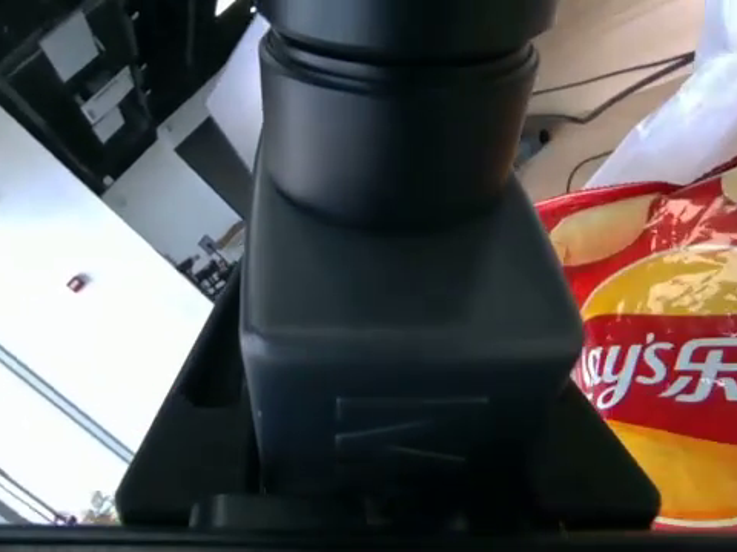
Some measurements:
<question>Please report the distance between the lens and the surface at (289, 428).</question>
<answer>6.2 centimeters</answer>
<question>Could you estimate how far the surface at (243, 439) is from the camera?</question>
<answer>7.2 centimeters</answer>
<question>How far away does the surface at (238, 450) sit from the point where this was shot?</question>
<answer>7.1 centimeters</answer>
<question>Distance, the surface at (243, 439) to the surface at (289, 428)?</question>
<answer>1.4 centimeters</answer>
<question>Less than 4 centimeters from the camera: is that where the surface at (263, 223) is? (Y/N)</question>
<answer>N</answer>
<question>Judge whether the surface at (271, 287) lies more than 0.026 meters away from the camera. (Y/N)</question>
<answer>Y</answer>
